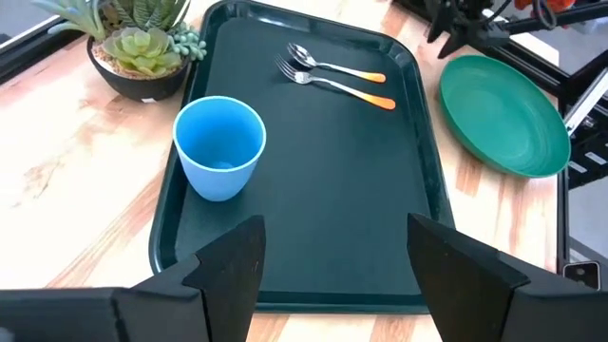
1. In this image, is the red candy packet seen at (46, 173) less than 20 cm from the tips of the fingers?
Not in the image.
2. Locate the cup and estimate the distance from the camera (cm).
(220, 142), 33.7 cm
